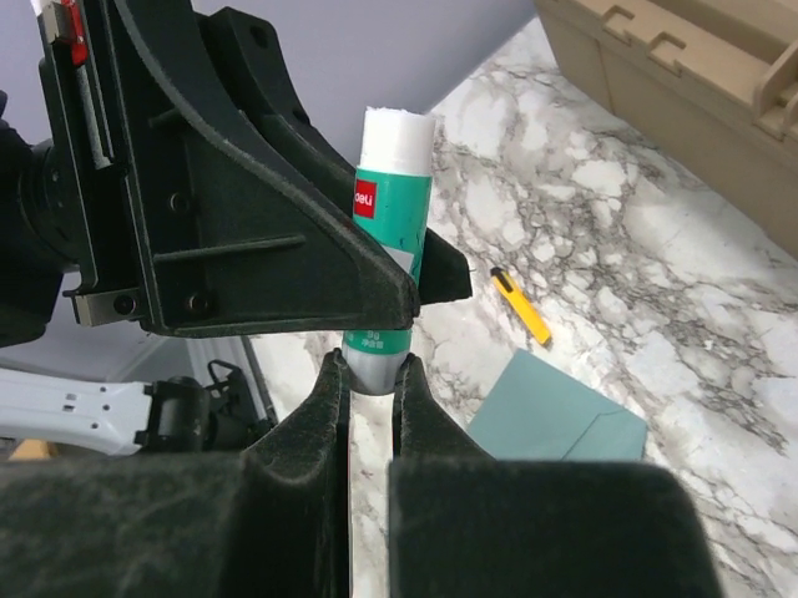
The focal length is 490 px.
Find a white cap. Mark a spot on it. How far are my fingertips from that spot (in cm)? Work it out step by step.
Where the fingertips would meet: pixel (383, 366), depth ≈ 14.9 cm
White cap: pixel (397, 136), depth ≈ 11.4 cm
Ahead = object depth − fingertip depth = 11.4 − 14.9 = -3.5 cm
Right of the fingertips ≈ 0.5 cm
Down from the fingertips ≈ -5.8 cm
Straight-line distance = √(ahead² + right² + down²) = √((-3.5)² + 0.5² + (-5.8)²) = 6.8 cm
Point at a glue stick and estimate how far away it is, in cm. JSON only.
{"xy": [394, 171], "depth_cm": 11.6}
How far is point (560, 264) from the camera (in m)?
0.487
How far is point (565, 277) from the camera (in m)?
0.479
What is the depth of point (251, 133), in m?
0.133
